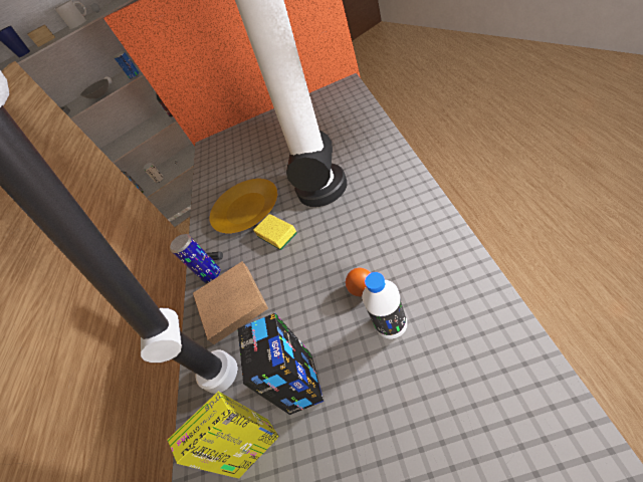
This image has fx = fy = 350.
Q: depth from camera for the box at (x=228, y=302)
A: 0.765 metres
Q: Now find how far the box at (x=228, y=302) is from the plate at (x=243, y=206).
A: 0.333 metres
Q: Estimate how far the ball at (x=357, y=281) lies from the spot at pixel (x=186, y=358) in the physical scene.
A: 0.327 metres
Q: Give the depth of the spot at pixel (x=269, y=86) relative to the camera.
A: 0.697 metres
Q: I want to know how far the spot at pixel (x=273, y=13) is from the spot at pixel (x=233, y=221).
A: 0.529 metres
Q: Is the spot at pixel (x=192, y=251) nearer the camera than the ball at (x=357, y=281), or is it the reverse?
A: the ball at (x=357, y=281)
Q: Is the separation between the plate at (x=243, y=206) and the camera under 2 metres? Write 1 for yes and 0 for no.
A: 1
Q: does the camera sit more than 1 metre from the spot at pixel (x=273, y=13)
Write 1 for yes and 0 for no.
A: 0
